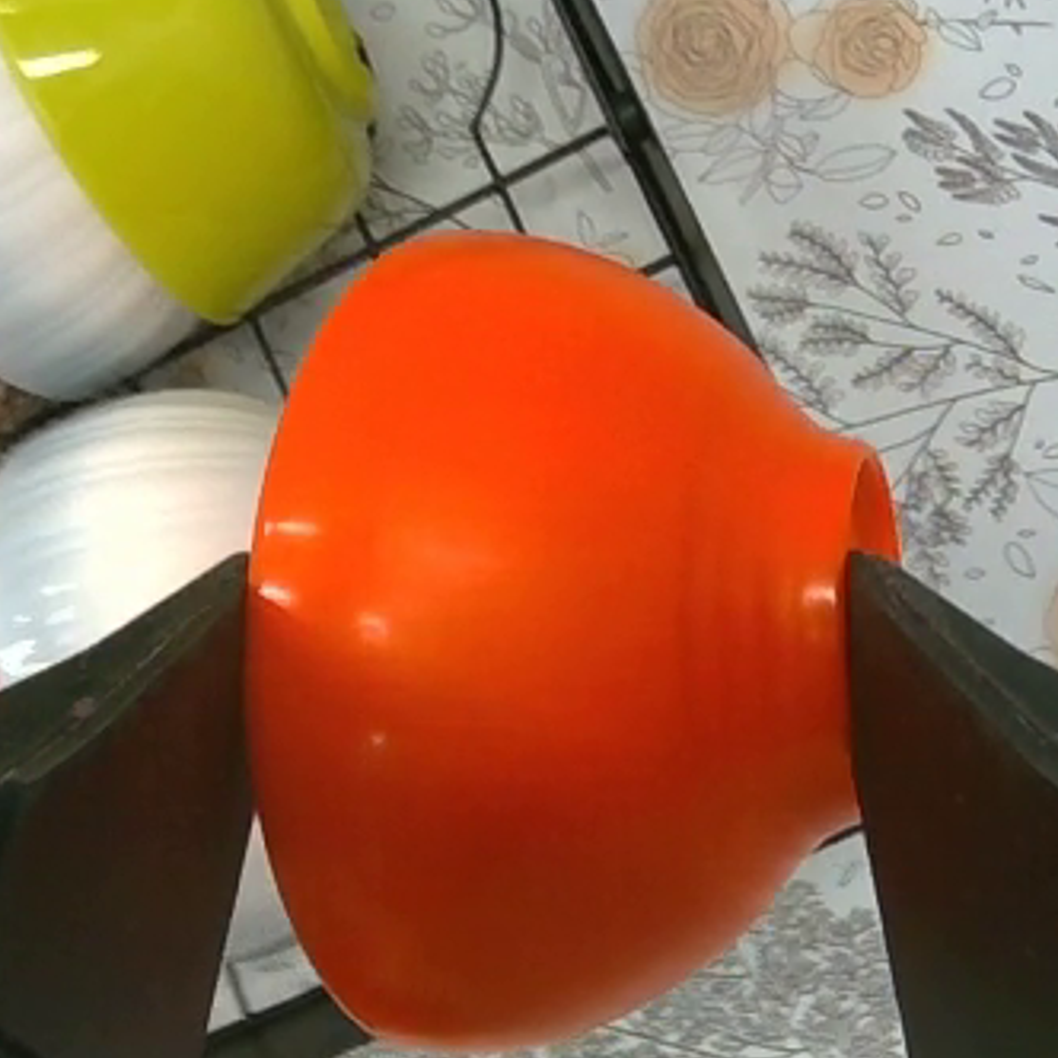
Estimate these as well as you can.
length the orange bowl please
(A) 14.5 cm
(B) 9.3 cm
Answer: B
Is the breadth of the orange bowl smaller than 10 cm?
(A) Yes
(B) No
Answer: A
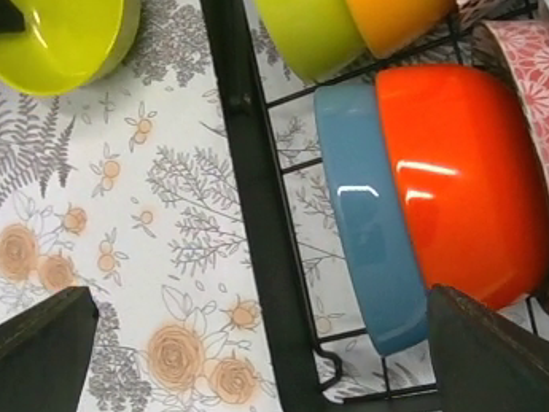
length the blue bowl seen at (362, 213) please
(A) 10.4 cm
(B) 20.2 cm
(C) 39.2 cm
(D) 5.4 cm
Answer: A
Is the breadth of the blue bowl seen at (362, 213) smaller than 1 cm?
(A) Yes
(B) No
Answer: B
